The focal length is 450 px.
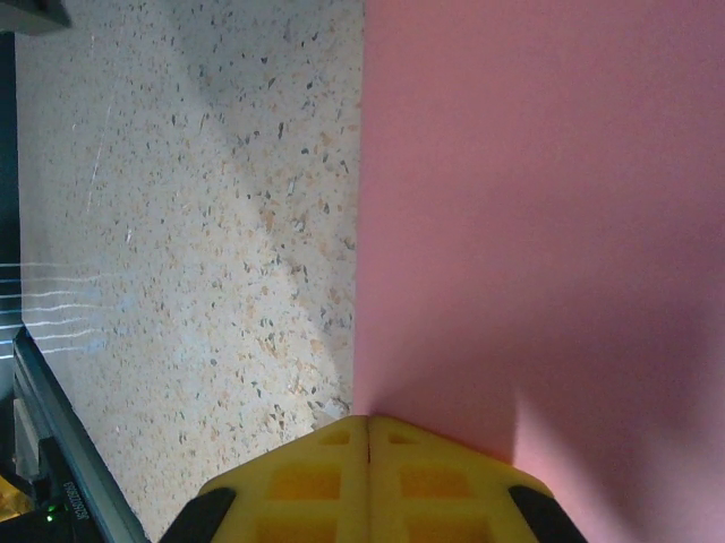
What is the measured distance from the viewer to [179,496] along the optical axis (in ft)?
0.595

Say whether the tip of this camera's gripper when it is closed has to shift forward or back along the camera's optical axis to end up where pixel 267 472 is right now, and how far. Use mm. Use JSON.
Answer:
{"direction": "back", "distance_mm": 24}

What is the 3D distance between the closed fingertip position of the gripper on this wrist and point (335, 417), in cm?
1.7

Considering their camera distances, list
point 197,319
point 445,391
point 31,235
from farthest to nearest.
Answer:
1. point 31,235
2. point 197,319
3. point 445,391

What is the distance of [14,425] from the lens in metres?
0.538

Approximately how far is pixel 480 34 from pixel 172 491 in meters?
0.202

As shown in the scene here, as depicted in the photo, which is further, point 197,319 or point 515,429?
point 197,319

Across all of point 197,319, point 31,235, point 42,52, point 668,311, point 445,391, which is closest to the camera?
point 668,311

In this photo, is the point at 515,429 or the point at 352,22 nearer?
the point at 515,429

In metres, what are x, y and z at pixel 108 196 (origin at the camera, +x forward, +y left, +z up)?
(0.232, 0.135, 0.042)

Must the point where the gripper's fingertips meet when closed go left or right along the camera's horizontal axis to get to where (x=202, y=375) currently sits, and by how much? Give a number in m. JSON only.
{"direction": "left", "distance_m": 0.060}

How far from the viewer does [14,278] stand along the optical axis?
502 millimetres

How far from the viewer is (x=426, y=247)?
0.081m

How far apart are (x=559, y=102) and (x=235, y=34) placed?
109 mm

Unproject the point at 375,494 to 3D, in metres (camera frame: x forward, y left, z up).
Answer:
(0.062, -0.002, -0.031)

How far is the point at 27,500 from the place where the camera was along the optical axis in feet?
1.119

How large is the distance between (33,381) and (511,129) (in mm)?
523

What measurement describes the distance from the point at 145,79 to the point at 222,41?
0.069 metres

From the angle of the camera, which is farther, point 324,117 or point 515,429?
point 324,117

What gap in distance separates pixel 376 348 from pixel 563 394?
0.036 meters

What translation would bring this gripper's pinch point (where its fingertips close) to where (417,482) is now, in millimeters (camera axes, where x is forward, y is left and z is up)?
(-21, -7, 1)

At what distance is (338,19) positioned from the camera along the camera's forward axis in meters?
0.101

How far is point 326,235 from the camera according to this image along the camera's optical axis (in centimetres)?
10.8

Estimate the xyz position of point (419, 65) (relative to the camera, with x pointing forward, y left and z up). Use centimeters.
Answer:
(8.0, -1.0, 3.8)

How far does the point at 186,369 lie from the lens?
17.0 centimetres

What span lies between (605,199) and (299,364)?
0.084 metres

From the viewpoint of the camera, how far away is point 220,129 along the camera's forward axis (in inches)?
5.62
